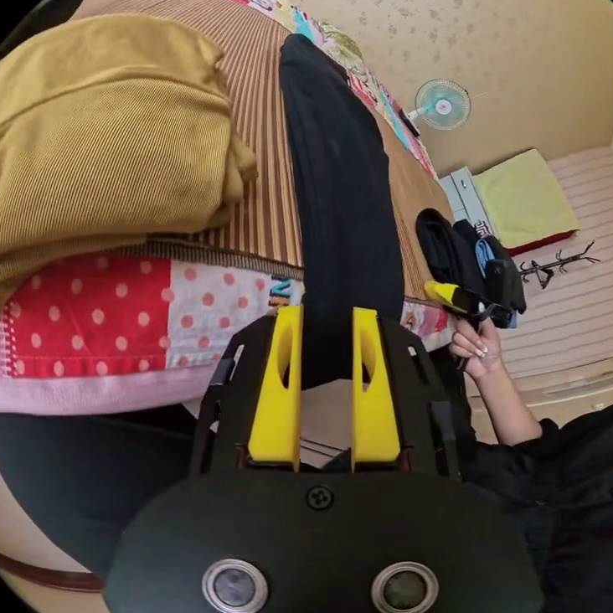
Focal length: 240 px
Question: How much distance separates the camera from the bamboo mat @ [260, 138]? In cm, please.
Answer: 26 cm

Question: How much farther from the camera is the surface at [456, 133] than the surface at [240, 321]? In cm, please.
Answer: 138 cm

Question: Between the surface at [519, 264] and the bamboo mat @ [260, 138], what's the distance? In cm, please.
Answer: 297 cm

